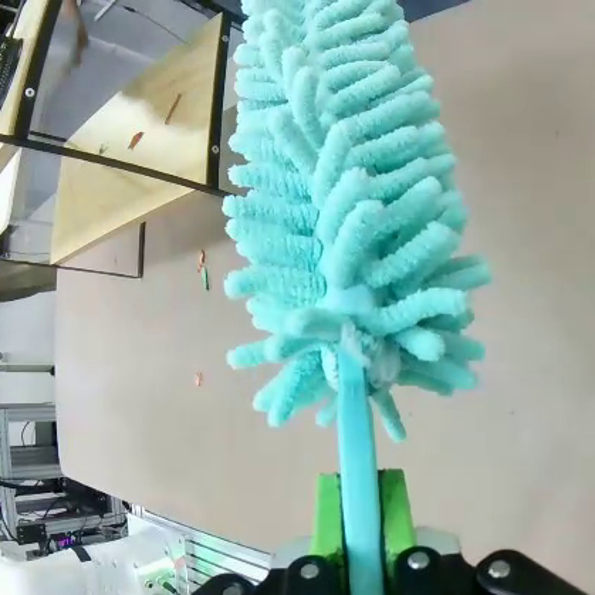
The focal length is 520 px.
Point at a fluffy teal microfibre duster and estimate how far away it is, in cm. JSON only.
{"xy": [347, 223], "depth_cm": 12.9}
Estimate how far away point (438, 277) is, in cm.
14.2
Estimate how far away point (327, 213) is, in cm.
13.4
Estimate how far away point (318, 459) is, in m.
0.64
